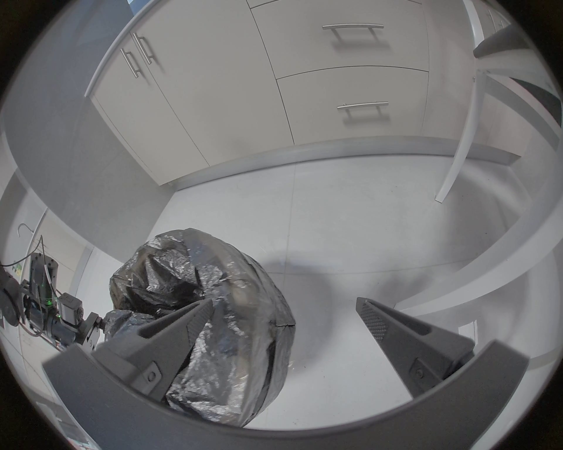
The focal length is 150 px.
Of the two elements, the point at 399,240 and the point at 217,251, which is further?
the point at 399,240

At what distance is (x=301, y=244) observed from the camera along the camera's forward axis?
39.7cm

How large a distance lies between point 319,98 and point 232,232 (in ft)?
1.616

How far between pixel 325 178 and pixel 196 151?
0.527m

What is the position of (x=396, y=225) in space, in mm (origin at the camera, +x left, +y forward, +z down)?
(-305, 342, -1)

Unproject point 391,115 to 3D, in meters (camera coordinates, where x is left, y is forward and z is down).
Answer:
(-0.339, 0.337, -0.338)

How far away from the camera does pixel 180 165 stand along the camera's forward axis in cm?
60.6

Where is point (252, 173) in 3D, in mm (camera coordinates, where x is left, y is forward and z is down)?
(129, 663, -237)

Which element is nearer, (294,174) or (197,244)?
(197,244)

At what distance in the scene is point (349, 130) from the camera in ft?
1.355

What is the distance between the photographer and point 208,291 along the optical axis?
0.103 m

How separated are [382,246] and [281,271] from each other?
256 mm

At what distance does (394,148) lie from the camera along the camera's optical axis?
464 millimetres

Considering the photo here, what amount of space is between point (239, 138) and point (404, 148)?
0.632 m

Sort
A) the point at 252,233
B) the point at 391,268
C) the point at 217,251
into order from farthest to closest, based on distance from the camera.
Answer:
the point at 252,233 → the point at 391,268 → the point at 217,251

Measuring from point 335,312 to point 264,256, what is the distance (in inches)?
8.84

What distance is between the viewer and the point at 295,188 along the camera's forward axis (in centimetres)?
52.7

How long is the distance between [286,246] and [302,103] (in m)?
0.420

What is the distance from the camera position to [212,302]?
93 mm

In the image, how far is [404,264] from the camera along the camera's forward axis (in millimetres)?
285

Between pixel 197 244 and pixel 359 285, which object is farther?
pixel 359 285

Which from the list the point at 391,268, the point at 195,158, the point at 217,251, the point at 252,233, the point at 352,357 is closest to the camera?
the point at 217,251

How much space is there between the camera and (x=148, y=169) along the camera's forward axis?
0.618 meters
